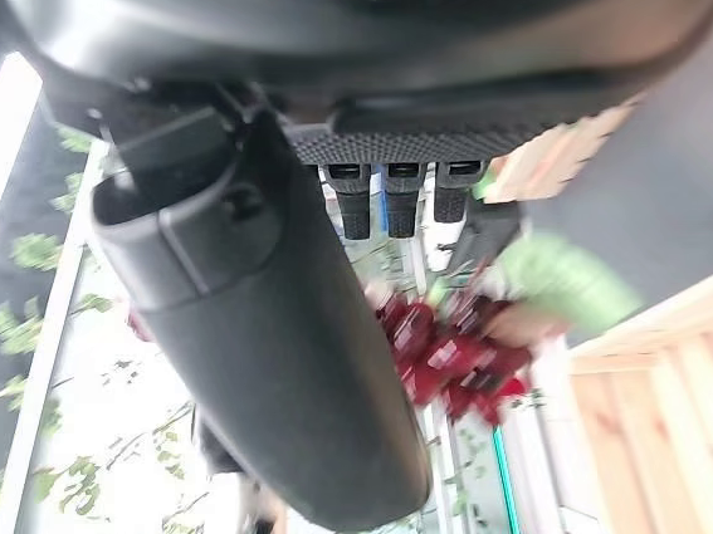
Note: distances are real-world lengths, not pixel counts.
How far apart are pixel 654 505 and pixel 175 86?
68.9cm

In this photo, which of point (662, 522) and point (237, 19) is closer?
point (237, 19)

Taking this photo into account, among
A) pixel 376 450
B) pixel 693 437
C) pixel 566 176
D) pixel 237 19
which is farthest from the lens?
pixel 566 176

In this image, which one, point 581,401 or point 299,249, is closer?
point 299,249

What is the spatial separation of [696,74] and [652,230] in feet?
0.630

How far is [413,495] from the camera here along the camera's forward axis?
77mm

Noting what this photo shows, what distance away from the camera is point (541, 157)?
626 mm

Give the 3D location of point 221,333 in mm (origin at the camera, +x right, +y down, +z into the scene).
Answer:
(-19, 9, 52)

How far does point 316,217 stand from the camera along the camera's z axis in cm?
5.9

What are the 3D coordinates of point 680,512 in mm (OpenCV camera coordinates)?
(422, 319, 476)

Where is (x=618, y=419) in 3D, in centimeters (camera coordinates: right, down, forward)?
(36.8, 21.4, 52.6)

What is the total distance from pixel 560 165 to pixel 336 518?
0.711 meters

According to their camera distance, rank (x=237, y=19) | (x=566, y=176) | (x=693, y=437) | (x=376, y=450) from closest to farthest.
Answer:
(x=237, y=19)
(x=376, y=450)
(x=693, y=437)
(x=566, y=176)

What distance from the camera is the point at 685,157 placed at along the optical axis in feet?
1.507

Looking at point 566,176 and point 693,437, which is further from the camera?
point 566,176

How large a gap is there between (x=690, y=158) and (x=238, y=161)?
59.1 cm

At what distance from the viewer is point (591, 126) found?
568mm

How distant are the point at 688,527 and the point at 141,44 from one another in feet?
2.354

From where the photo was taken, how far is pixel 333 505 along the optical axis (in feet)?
0.224

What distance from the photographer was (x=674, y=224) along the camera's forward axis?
0.484m

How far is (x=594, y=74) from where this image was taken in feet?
0.163

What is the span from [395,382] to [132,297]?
0.158 feet

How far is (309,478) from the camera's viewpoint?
65 mm
